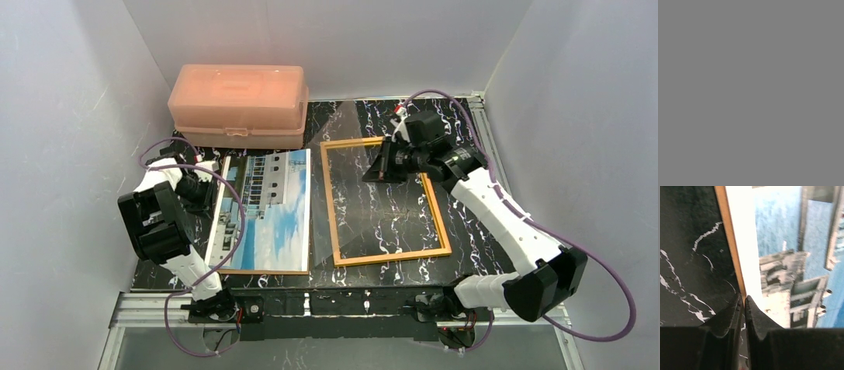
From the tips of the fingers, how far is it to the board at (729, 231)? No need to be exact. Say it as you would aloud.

Six centimetres

